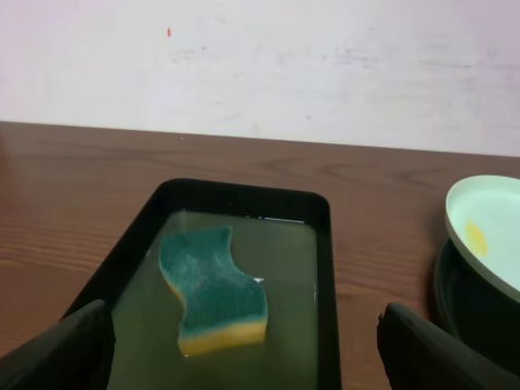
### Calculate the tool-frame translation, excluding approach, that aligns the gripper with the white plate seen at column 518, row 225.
right by 0.288 m, then down by 0.120 m

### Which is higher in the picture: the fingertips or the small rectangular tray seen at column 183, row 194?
the small rectangular tray seen at column 183, row 194

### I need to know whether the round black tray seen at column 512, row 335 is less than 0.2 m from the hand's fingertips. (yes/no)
no

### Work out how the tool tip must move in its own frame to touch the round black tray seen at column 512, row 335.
right by 0.210 m, then down by 0.149 m, then forward by 0.129 m

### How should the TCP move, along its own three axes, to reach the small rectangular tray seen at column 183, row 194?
left by 0.073 m, then down by 0.103 m, then forward by 0.290 m

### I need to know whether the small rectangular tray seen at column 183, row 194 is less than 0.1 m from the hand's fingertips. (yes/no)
no

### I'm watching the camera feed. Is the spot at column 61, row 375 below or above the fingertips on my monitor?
below

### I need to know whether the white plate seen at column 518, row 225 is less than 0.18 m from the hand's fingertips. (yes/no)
no

